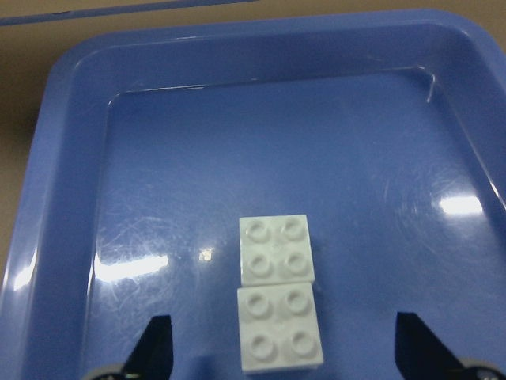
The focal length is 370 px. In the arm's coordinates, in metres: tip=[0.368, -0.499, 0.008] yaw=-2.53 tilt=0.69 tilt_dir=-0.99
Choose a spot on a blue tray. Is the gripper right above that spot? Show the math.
Blue tray: at (360, 123)
Going straight down, the gripper lands at: (281, 322)
Gap right in the image ≈ 0.056 m
Gap up in the image ≈ 0.120 m
Image right, in the arm's axes = (cos(yaw), sin(yaw)) = (cos(-2.53), sin(-2.53)) = (-0.819, -0.574)
Image up, in the arm's axes = (-sin(yaw), cos(yaw)) = (0.574, -0.819)
Move = gap right × image right + gap up × image up = 0.056 × (-0.819, -0.574) + 0.120 × (0.574, -0.819) = (0.023, -0.130) m
Goal = tip + move = (0.368, -0.499) + (0.023, -0.130) = (0.391, -0.629) m
Distance to move = √(0.023² + (-0.130)²) = 0.132 m
Lined up (within 0.02 m)? 0.132 ≥ 0.02, so no
